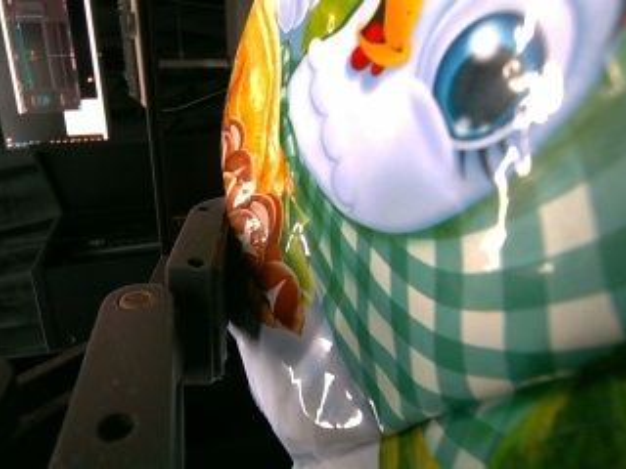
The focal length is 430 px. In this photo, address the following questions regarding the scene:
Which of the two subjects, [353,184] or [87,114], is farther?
[87,114]

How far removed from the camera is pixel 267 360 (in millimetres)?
88

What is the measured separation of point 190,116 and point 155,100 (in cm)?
70.4

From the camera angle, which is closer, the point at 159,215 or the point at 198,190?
the point at 159,215

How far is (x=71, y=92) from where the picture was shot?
1371mm

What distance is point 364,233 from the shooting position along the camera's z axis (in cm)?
6.6

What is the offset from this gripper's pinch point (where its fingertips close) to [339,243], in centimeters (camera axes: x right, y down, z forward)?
(0.5, -0.1, -4.1)

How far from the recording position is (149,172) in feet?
5.30

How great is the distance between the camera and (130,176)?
1603 mm

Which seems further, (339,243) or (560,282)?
(339,243)

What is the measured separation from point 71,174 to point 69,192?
102 millimetres

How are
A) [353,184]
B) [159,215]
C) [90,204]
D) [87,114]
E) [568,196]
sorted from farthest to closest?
[90,204] > [87,114] > [159,215] > [353,184] > [568,196]

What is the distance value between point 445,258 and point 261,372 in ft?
0.17

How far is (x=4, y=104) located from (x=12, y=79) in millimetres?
89

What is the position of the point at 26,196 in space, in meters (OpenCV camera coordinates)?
(-1.276, -0.170, 1.774)

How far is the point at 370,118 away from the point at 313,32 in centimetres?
2.1

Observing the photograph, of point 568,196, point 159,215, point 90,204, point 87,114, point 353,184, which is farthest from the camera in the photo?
point 90,204

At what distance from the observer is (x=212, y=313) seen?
8.4 cm

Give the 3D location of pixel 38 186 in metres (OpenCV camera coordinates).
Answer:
(-1.221, -0.213, 1.776)

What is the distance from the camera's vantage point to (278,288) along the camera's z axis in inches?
3.34

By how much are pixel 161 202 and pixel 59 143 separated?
23.92 inches

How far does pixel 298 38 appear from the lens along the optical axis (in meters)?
0.07

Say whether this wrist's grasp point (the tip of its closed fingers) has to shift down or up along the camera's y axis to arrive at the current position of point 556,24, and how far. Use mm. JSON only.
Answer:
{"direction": "up", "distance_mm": 24}

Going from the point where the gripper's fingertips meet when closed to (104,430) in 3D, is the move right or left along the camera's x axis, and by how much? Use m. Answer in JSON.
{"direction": "left", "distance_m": 0.026}

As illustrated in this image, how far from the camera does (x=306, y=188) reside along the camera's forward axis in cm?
7.7

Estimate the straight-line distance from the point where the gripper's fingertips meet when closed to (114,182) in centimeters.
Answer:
169.9

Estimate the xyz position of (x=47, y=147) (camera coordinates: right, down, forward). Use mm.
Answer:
(-933, -307, 1409)
